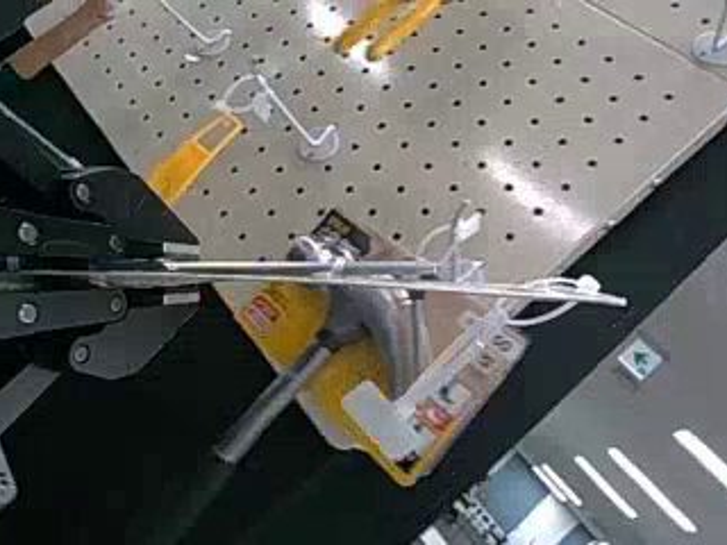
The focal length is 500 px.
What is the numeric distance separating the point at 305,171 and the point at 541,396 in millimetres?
252

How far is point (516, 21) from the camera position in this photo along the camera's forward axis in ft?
1.398

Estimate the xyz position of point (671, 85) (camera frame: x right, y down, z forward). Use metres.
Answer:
(0.243, -0.148, 0.370)

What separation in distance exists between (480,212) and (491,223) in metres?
0.015

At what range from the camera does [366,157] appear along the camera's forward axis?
1.321 ft

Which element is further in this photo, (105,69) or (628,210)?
(105,69)

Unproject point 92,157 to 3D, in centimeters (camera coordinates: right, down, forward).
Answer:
(-25.5, -10.9, 48.1)

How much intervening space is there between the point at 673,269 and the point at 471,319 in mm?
197

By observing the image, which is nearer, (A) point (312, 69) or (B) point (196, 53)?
(A) point (312, 69)

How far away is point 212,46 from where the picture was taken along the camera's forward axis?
19.36 inches

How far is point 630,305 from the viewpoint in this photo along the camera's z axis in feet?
1.117

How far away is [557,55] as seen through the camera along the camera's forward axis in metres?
0.403

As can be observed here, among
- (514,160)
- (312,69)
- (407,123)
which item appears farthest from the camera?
(312,69)

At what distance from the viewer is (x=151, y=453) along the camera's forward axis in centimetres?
36.4

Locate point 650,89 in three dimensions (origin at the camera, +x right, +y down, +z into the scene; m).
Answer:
(0.227, -0.145, 0.372)

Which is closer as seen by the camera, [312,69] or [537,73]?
[537,73]

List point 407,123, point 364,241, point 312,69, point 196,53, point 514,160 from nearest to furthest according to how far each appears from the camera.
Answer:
point 364,241 < point 514,160 < point 407,123 < point 312,69 < point 196,53

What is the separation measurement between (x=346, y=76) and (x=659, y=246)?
0.297m

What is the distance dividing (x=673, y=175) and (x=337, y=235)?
0.273m

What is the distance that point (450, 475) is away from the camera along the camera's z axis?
0.323 meters

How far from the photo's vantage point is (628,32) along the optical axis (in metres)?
0.397

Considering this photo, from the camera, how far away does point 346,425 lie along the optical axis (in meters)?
0.246

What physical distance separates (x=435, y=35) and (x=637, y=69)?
0.174m
